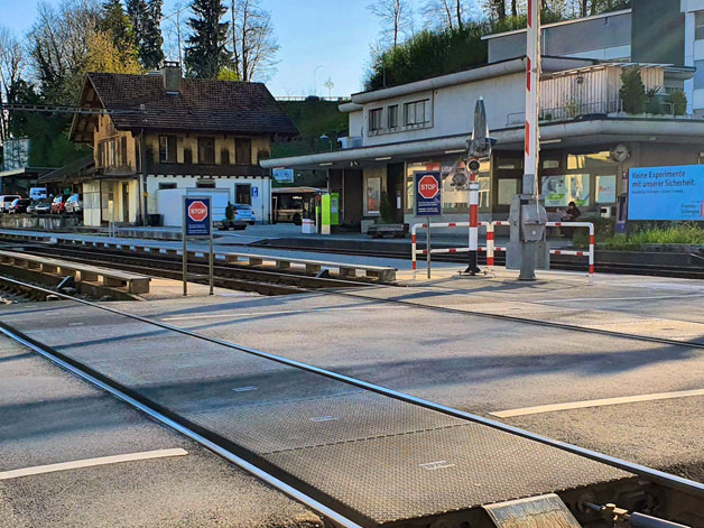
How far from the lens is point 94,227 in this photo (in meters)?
63.5

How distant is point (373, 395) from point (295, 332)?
144 inches

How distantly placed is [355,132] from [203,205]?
111 ft

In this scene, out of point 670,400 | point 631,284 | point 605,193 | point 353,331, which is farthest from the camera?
point 605,193

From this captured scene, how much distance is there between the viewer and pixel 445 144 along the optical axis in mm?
36297

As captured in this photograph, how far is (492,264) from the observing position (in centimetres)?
1885

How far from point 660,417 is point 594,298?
26.0ft

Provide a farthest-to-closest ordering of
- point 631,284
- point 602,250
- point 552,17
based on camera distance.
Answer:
point 552,17 > point 602,250 > point 631,284

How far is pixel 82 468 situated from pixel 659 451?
3249 millimetres

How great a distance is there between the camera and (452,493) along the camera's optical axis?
4.28 m

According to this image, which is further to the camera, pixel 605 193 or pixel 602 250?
pixel 605 193

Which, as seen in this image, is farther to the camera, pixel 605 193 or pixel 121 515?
pixel 605 193

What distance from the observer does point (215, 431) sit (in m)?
5.60

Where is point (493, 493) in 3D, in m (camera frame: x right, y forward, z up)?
(0.68, 4.28, -1.10)

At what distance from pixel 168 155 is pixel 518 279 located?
46173 millimetres

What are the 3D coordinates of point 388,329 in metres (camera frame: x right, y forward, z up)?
(0.42, 10.33, -0.76)

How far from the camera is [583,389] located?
6750 mm

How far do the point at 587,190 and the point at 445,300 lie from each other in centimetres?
2204

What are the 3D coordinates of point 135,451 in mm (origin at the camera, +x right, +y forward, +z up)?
(-1302, 5179, -1121)

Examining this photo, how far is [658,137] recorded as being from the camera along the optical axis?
3142cm

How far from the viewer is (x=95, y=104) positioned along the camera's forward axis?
63.7 meters

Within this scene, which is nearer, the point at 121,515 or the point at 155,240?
the point at 121,515

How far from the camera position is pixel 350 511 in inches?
161
